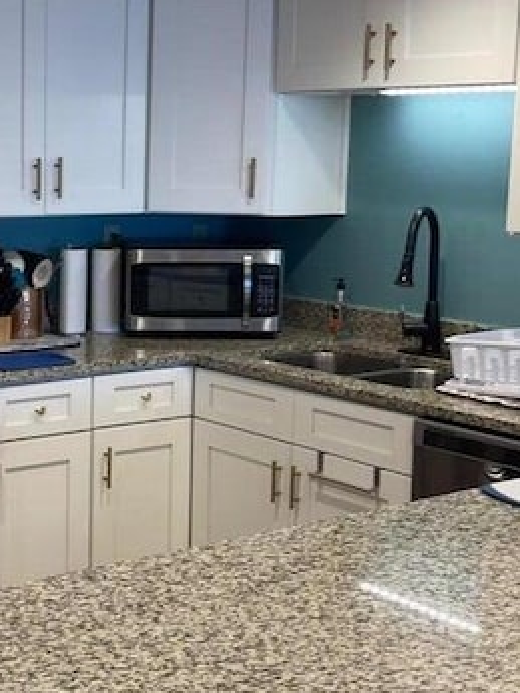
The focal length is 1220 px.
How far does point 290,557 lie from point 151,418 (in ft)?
6.46

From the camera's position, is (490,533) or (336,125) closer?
(490,533)

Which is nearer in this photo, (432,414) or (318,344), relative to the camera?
(432,414)

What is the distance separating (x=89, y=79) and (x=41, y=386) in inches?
40.7

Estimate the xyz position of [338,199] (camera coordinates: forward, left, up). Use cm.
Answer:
(424, -26, 50)

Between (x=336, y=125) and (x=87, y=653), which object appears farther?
(x=336, y=125)

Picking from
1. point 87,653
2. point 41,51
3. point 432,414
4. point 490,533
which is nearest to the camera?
point 87,653

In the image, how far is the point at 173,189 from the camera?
4068mm

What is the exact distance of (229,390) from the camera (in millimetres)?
3811

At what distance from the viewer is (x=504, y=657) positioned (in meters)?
1.55

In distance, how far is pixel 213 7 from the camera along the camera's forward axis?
156 inches

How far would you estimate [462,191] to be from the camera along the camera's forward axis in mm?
3897

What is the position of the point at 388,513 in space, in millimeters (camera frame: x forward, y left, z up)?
(2176, -222, -293)

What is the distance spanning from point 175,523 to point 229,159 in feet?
3.96

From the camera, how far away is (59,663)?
1465 millimetres

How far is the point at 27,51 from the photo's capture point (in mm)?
3742

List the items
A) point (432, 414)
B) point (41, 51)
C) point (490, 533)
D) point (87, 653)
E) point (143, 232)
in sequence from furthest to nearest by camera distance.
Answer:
point (143, 232), point (41, 51), point (432, 414), point (490, 533), point (87, 653)

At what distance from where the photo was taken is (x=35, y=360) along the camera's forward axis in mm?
3663

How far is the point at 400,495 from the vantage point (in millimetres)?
3260

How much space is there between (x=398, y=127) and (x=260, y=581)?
2.55 meters

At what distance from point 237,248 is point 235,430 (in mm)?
675

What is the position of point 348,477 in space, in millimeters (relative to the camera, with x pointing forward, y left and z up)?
(3423, -240, -362)

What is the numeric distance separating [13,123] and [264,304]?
3.42 ft
